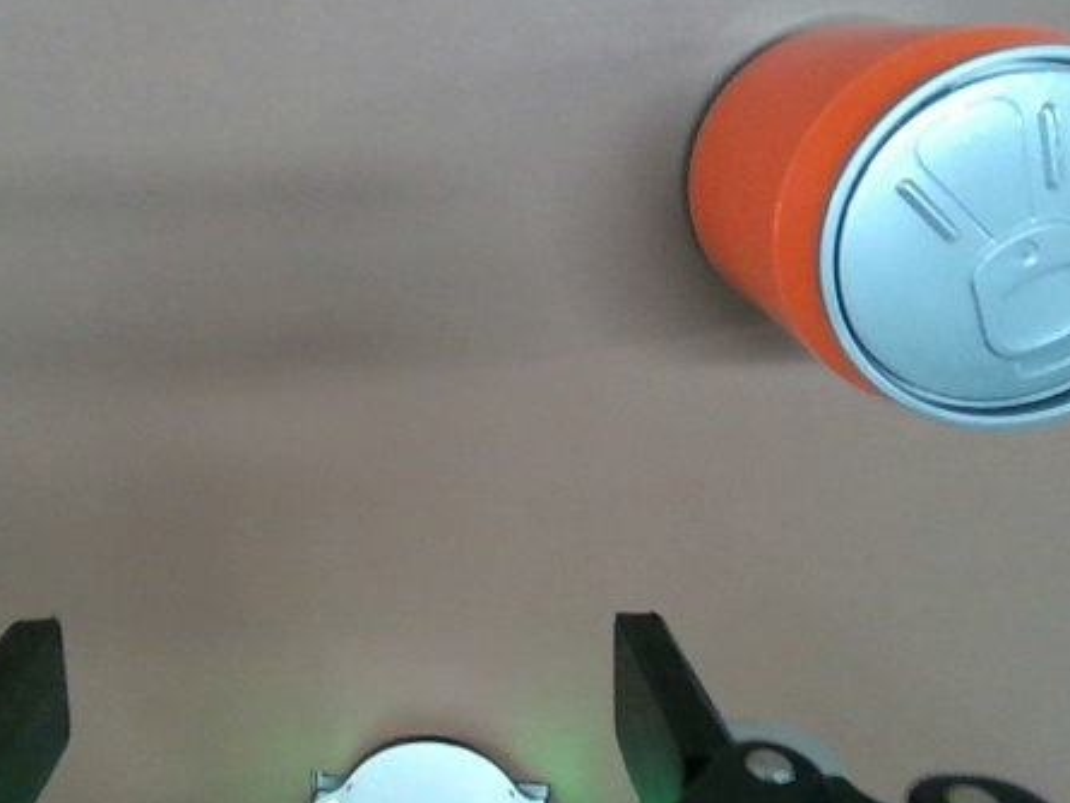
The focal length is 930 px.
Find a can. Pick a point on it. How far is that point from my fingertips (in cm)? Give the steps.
Where the fingertips would meet: at (341, 628), depth ≈ 16.4 cm
Can: at (934, 200), depth ≈ 38.9 cm
Forward = object depth − fingertip depth = 38.9 − 16.4 = 22.5 cm
Right of the fingertips ≈ 23.4 cm
Down from the fingertips ≈ -9.7 cm
Total distance = √(forward² + right² + down²) = √(22.5² + 23.4² + (-9.7)²) = 33.9 cm
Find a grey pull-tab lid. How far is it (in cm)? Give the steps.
Location: (991, 260)
Edges: (993, 54), (993, 421)
Apparent size = 421 − 54 = 367 px
Actual size ≈ 16.1 cm
Distance from the camera = focal length × actual size / apparent size = 930 × 16.1 / 367 = 40.8 cm
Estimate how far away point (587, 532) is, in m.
0.664
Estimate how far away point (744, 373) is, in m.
0.624
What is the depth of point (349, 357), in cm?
64.0
